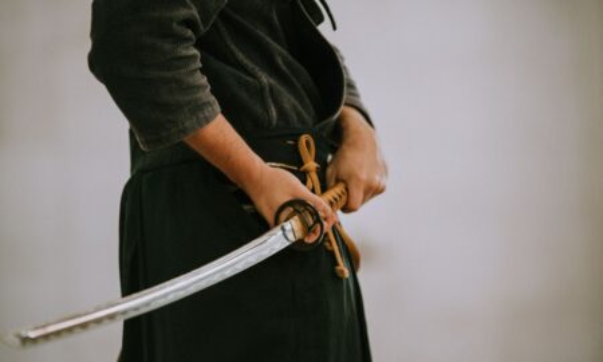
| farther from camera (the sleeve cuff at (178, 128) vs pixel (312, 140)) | pixel (312, 140) |
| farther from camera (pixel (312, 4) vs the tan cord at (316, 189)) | pixel (312, 4) |
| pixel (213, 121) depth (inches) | 43.7 |
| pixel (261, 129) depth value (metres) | 1.245 |
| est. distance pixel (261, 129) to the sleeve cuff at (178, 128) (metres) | 0.205 |
